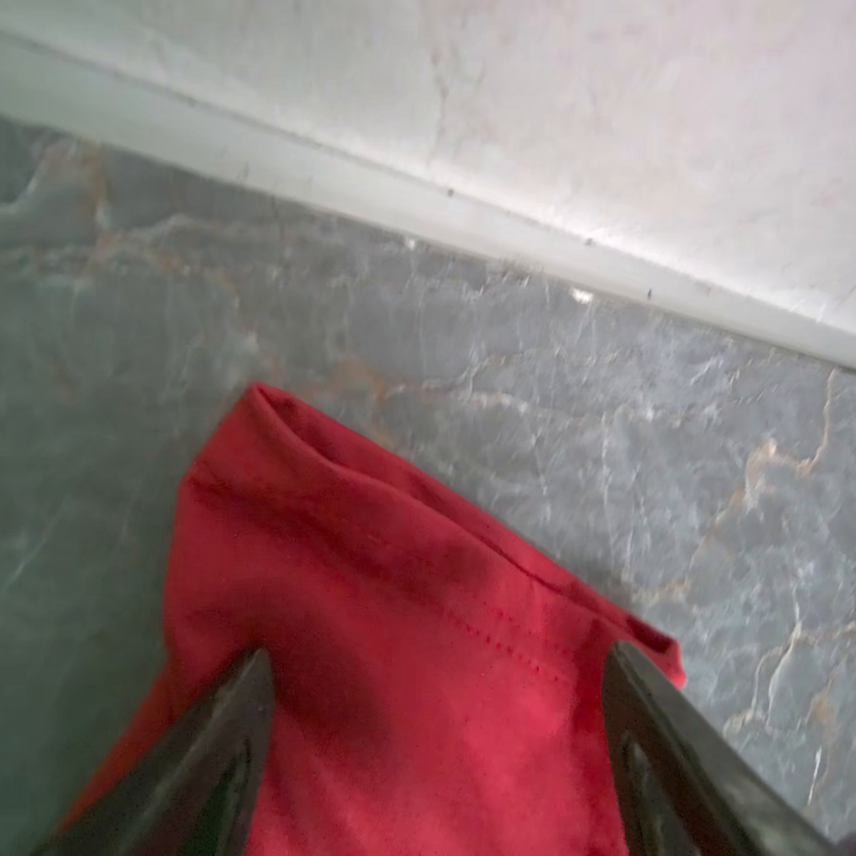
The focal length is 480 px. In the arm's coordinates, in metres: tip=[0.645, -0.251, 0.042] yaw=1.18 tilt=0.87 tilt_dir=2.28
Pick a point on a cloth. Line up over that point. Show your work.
Cloth: at (435, 640)
Where the gripper would land: (416, 677)
Gap right in the picture: about 0.005 m
Gap up in the picture: about 0.006 m
Picture right, in the arm's axes = (cos(yaw), sin(yaw)) = (cos(1.18), sin(1.18)) = (0.381, 0.925)
Picture up, in the arm's axes = (-sin(yaw), cos(yaw)) = (-0.925, 0.381)
Move = gap right * picture right + gap up * picture up = 0.005 * (0.381, 0.925) + 0.006 * (-0.925, 0.381) = (-0.004, 0.007) m
Target = tip + move = (0.645, -0.251) + (-0.004, 0.007) = (0.641, -0.244) m
Distance to move = sqrt((-0.004)^2 + 0.007^2) = 0.008 m
Lined up before moving (within 0.02 m)? 0.008 < 0.02, so yes
